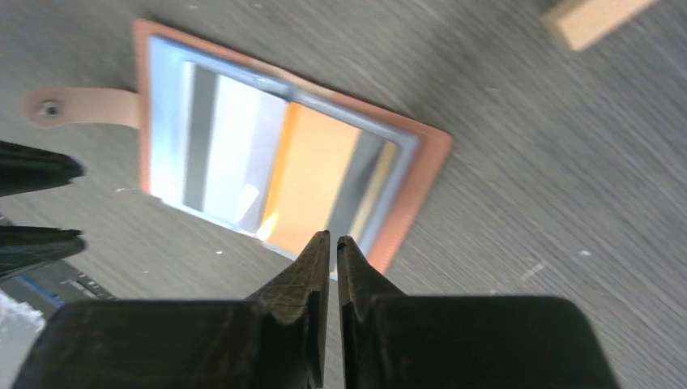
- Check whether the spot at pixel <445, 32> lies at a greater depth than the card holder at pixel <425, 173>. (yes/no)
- no
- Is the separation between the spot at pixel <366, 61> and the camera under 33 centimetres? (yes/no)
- yes
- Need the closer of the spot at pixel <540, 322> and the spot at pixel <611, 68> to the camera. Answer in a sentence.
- Looking at the spot at pixel <540, 322> and the spot at pixel <611, 68>, the camera sits closer to the spot at pixel <540, 322>.
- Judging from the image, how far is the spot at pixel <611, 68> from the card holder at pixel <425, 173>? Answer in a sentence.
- The real-world distance between the spot at pixel <611, 68> and the card holder at pixel <425, 173> is approximately 8.1 centimetres.
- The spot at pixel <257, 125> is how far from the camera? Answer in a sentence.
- Looking through the camera, the spot at pixel <257, 125> is about 16.9 centimetres away.
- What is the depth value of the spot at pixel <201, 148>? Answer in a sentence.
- The photo places the spot at pixel <201, 148> at a depth of 18.3 centimetres.
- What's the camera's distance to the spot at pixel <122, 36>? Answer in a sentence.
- The range from the camera to the spot at pixel <122, 36> is 17.6 centimetres.
